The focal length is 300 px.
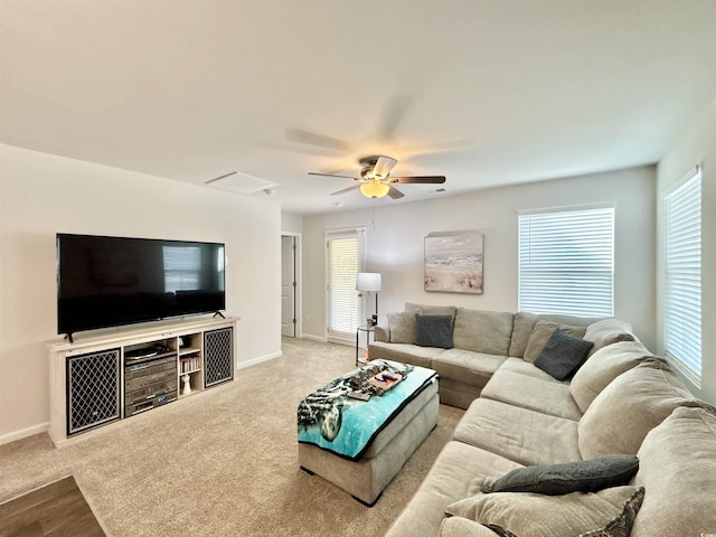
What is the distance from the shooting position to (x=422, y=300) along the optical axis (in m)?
4.63

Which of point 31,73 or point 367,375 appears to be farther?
point 367,375

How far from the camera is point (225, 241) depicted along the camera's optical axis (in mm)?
4117

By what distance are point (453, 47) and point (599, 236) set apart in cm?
311

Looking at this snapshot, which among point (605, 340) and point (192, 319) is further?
point (192, 319)

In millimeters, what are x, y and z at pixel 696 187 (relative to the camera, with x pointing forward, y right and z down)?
(2172, 2476, -594)

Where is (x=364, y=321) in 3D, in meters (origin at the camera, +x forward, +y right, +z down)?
(5.32, 0.11, 0.95)

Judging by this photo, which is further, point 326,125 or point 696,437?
point 326,125

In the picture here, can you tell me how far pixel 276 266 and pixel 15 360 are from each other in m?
2.94

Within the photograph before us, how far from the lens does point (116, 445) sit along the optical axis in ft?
8.06

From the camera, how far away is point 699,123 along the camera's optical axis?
205cm

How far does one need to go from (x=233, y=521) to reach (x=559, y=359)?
2856mm

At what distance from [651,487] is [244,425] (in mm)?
2812

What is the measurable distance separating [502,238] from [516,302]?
86cm

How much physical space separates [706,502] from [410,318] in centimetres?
328

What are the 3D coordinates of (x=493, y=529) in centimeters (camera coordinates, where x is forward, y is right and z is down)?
(90, 41, 80)

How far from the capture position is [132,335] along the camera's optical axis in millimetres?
2896

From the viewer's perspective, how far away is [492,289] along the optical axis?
13.2 feet

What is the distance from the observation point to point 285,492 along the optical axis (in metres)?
1.94

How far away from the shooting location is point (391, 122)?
2121 millimetres

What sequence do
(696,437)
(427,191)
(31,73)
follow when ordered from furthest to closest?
(427,191), (31,73), (696,437)

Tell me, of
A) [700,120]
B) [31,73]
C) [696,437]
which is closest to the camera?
[696,437]

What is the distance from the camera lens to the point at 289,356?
487 cm
